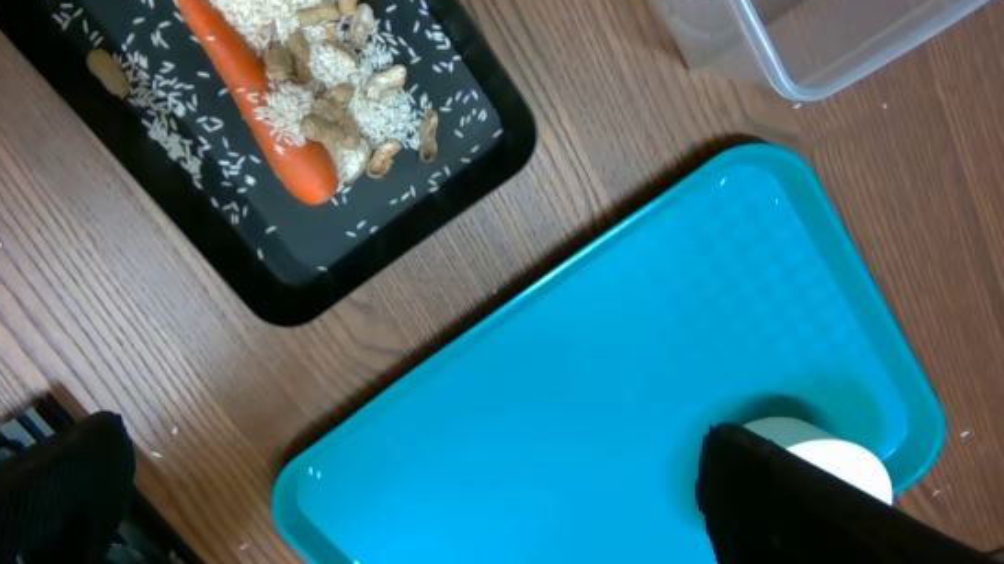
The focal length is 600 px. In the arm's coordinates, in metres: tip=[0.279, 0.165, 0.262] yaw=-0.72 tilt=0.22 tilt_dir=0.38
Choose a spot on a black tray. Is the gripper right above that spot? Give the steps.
Black tray: at (295, 269)
Going straight down, the gripper lands at: (370, 177)
Gap right in the picture ≈ -0.046 m
Gap up in the picture ≈ -0.058 m
Picture right, in the arm's axes = (cos(yaw), sin(yaw)) = (cos(-0.72), sin(-0.72)) = (0.752, -0.659)
Picture up, in the arm's axes = (-sin(yaw), cos(yaw)) = (0.659, 0.752)
Move = gap right × picture right + gap up × picture up = -0.046 × (0.752, -0.659) + (-0.058) × (0.659, 0.752) = (-0.073, -0.013) m
New position = tip + move = (0.279, 0.165) + (-0.073, -0.013) = (0.206, 0.152) m
Distance to move = √((-0.073)² + (-0.013)²) = 0.074 m
Lined up (within 0.02 m)? 0.074 ≥ 0.02, so no
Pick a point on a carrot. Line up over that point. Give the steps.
Carrot: at (302, 162)
Going straight down, the gripper lands at: (370, 177)
Gap right in the picture ≈ -0.038 m
Gap up in the picture ≈ 0.011 m
Picture right, in the arm's axes = (cos(yaw), sin(yaw)) = (cos(-0.72), sin(-0.72)) = (0.752, -0.659)
Picture up, in the arm's axes = (-sin(yaw), cos(yaw)) = (0.659, 0.752)
Move = gap right × picture right + gap up × picture up = -0.038 × (0.752, -0.659) + 0.011 × (0.659, 0.752) = (-0.021, 0.033) m
New position = tip + move = (0.279, 0.165) + (-0.021, 0.033) = (0.258, 0.198) m
Distance to move = √((-0.021)² + 0.033²) = 0.039 m
Lined up before moving (within 0.02 m)? 0.039 ≥ 0.02, so no
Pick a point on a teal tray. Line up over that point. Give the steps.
Teal tray: at (712, 322)
Going straight down, the gripper lands at: (370, 177)
Gap right in the picture ≈ 0.228 m
Gap up in the picture ≈ -0.099 m
Picture right, in the arm's axes = (cos(yaw), sin(yaw)) = (cos(-0.72), sin(-0.72)) = (0.752, -0.659)
Picture up, in the arm's axes = (-sin(yaw), cos(yaw)) = (0.659, 0.752)
Move = gap right × picture right + gap up × picture up = 0.228 × (0.752, -0.659) + (-0.099) × (0.659, 0.752) = (0.106, -0.225) m
New position = tip + move = (0.279, 0.165) + (0.106, -0.225) = (0.385, -0.060) m
Distance to move = √(0.106² + (-0.225)²) = 0.249 m
Lined up before moving (within 0.02 m)? 0.249 ≥ 0.02, so no
